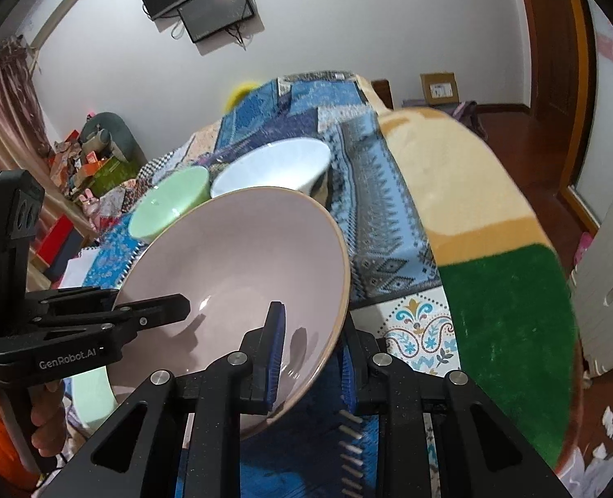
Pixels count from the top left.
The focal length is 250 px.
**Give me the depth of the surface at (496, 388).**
0.099 m

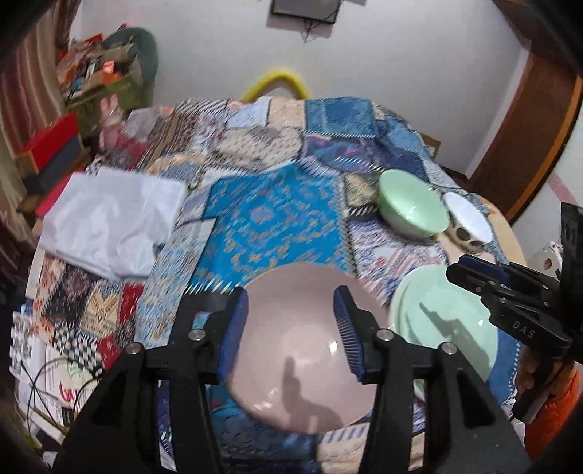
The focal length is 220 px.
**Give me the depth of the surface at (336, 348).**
0.192 m

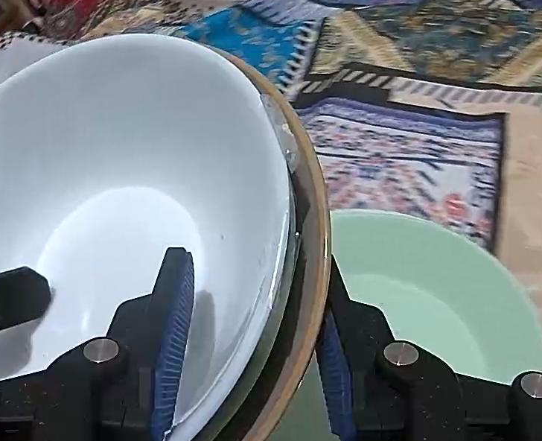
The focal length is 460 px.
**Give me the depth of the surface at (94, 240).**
0.154 m

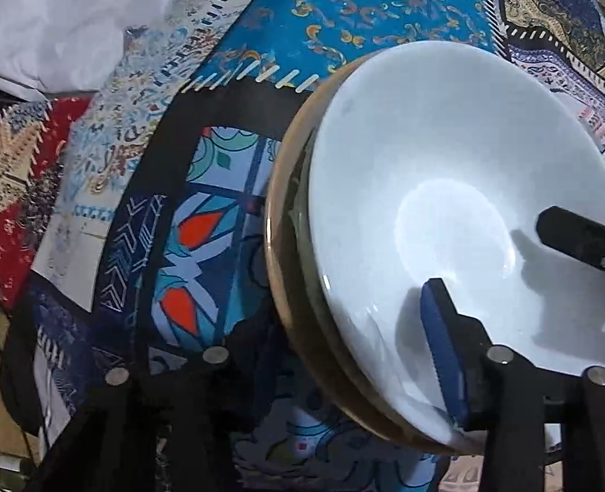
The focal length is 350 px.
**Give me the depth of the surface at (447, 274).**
0.130 m

